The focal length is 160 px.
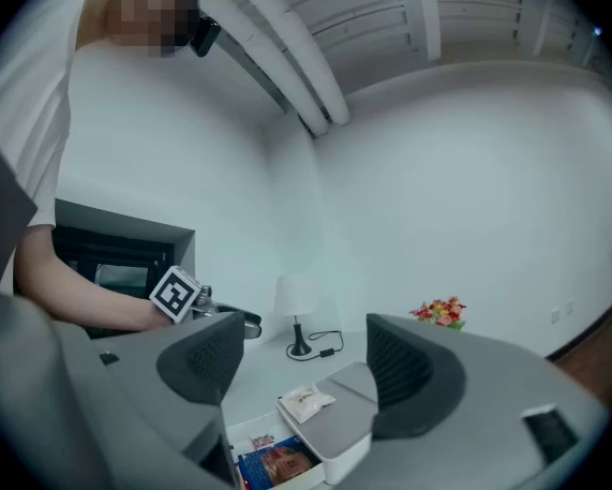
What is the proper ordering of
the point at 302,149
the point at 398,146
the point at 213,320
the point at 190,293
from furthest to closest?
1. the point at 302,149
2. the point at 398,146
3. the point at 190,293
4. the point at 213,320

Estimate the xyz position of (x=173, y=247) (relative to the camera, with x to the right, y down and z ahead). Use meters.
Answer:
(-0.709, 0.019, 0.718)

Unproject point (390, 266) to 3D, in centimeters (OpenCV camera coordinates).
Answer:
(50.3, 13.1, 90.2)

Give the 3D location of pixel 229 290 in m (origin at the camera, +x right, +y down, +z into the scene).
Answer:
(-0.374, 0.225, 0.742)

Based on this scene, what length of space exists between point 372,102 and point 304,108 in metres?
0.647

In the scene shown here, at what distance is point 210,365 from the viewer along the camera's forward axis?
5.6 cm

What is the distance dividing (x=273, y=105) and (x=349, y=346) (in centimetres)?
189.3

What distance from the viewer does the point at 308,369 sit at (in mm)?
525

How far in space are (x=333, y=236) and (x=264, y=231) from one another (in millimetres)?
476

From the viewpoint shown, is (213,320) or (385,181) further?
(385,181)

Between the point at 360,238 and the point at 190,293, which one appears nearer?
the point at 190,293

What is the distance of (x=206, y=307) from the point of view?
23.3 cm

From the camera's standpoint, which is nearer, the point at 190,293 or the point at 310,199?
the point at 190,293

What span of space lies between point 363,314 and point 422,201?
0.781m

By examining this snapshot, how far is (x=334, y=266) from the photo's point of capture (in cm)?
99.0

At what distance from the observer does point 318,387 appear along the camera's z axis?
30.9 cm

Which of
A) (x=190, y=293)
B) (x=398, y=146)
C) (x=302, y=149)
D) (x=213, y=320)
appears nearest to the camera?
(x=213, y=320)

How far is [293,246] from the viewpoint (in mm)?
1107

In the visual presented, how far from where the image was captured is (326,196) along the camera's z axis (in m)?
1.173

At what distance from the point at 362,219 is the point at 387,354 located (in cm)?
104.2

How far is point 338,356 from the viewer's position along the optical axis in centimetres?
58.7

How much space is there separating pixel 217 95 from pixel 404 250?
178.9 cm

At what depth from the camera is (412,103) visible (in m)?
0.923
